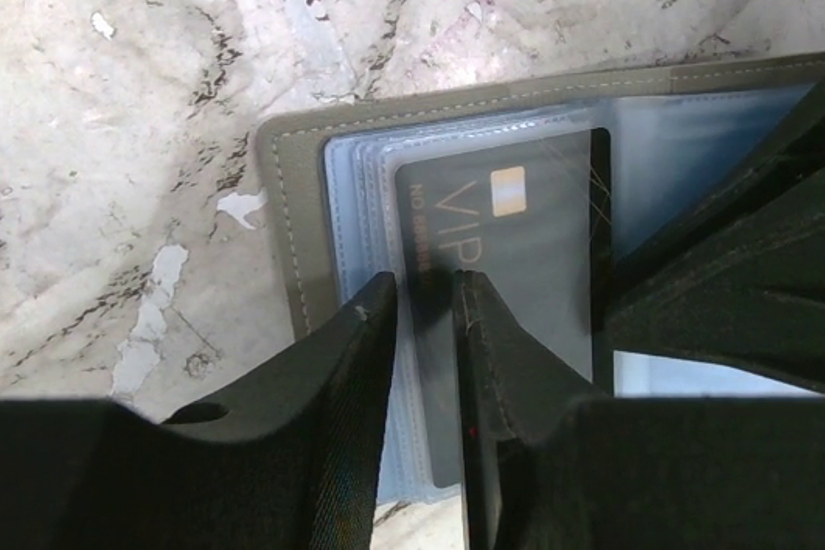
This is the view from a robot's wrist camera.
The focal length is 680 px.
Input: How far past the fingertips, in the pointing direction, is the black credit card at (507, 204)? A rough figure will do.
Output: 0.02 m
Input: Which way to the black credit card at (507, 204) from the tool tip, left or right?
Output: Right
